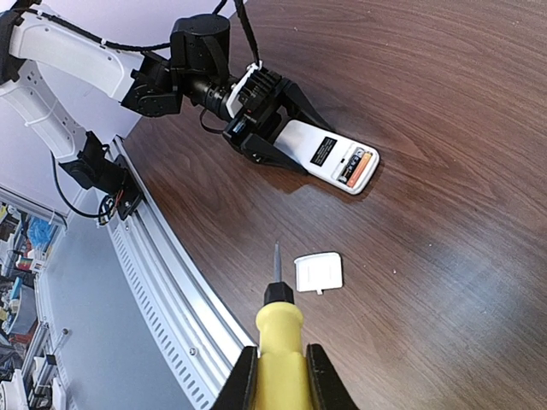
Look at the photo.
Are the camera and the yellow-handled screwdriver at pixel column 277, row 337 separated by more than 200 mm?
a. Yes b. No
b

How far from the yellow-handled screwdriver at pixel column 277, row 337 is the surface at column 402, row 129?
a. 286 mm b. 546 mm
a

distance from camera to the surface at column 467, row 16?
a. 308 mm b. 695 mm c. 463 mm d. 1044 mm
a

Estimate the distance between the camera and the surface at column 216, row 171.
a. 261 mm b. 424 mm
b

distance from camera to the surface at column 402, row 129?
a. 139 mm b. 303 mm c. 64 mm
b

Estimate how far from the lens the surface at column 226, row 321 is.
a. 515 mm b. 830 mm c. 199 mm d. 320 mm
d

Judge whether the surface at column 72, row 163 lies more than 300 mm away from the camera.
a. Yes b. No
a

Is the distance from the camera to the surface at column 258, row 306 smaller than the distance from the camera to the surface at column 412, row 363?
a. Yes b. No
b

